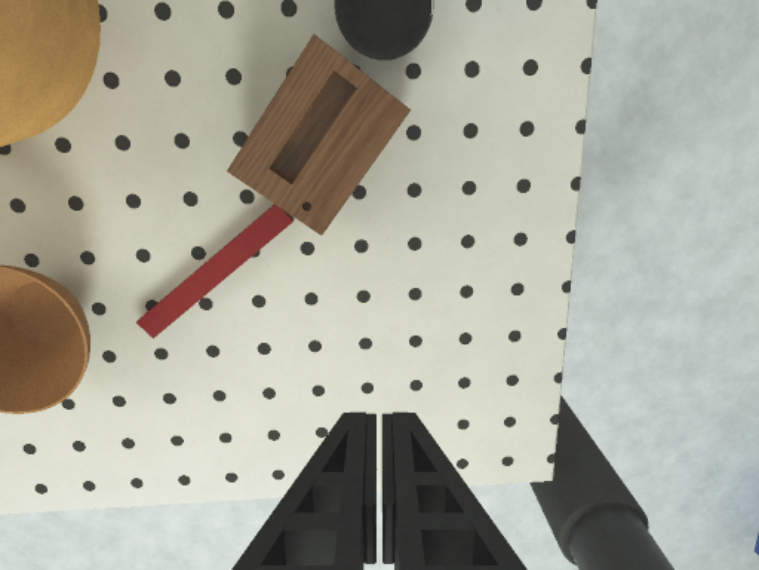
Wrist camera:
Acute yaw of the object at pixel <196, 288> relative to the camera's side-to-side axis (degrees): 39°
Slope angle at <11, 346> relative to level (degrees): 56°
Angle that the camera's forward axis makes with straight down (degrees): 19°
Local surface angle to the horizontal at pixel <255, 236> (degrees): 1°
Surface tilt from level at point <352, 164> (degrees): 0°
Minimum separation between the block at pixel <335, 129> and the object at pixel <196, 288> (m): 0.011m
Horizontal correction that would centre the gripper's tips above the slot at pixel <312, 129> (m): 0.051m
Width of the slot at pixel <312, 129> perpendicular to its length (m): 0.018m
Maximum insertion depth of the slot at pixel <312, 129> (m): 0.014m
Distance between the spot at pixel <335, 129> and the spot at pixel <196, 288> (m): 0.179m
